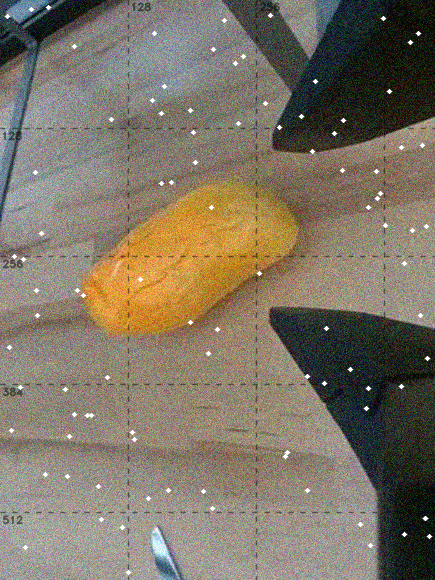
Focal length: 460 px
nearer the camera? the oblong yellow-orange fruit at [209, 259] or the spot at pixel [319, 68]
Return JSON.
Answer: {"answer": "spot at pixel [319, 68]"}
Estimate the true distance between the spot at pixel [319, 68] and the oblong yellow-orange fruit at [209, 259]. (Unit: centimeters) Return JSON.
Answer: {"answer_cm": 14.1}
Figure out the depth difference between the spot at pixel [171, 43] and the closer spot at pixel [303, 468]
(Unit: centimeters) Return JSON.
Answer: {"answer_cm": 13.7}
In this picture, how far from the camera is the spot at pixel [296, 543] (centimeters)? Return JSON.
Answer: {"answer_cm": 20.0}
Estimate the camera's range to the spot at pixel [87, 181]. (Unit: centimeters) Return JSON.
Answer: {"answer_cm": 35.0}
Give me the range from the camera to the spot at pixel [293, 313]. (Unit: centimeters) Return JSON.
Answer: {"answer_cm": 9.4}
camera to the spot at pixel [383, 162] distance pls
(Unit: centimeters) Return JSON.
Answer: {"answer_cm": 22.6}
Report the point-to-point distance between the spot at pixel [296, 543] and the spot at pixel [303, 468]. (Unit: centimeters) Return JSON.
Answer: {"answer_cm": 3.0}
